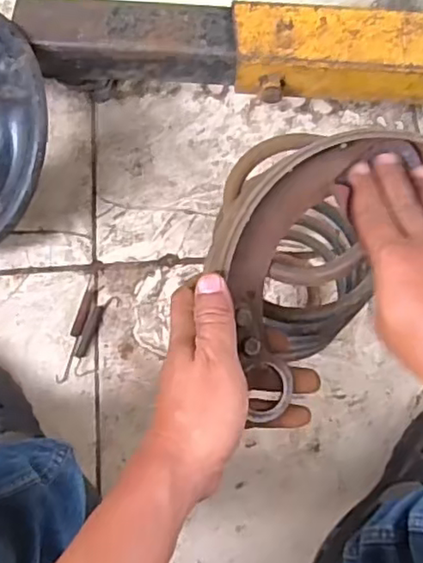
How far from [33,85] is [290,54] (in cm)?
25.5

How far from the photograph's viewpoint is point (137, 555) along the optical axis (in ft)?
1.017

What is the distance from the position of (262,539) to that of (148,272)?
30.8 centimetres

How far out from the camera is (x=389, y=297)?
0.363 metres

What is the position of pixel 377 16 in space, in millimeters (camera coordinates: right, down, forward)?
(168, -267, 603)

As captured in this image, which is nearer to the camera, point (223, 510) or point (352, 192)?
point (352, 192)

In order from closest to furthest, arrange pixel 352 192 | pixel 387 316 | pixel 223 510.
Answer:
pixel 387 316 → pixel 352 192 → pixel 223 510

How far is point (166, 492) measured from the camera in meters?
0.329

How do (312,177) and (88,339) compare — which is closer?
(312,177)

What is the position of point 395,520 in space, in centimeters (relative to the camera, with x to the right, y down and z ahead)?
(15.2, 19.6, 54.4)

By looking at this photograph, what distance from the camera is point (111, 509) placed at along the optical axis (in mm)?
320

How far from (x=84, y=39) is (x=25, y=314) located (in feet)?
1.036

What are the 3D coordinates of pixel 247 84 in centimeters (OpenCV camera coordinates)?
(3.7, -20.6, 63.0)

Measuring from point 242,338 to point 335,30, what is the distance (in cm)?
36.3

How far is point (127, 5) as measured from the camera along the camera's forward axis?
24.16 inches

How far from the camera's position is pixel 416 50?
0.598 meters

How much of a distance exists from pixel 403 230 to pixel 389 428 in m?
0.371

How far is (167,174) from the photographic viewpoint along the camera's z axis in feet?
2.432

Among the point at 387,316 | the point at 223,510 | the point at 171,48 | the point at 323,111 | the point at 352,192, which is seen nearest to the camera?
the point at 387,316

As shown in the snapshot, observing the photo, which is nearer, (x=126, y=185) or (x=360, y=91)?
(x=360, y=91)

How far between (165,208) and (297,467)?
1.048ft

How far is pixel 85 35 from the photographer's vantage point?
0.600 m

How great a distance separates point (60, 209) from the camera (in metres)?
0.744
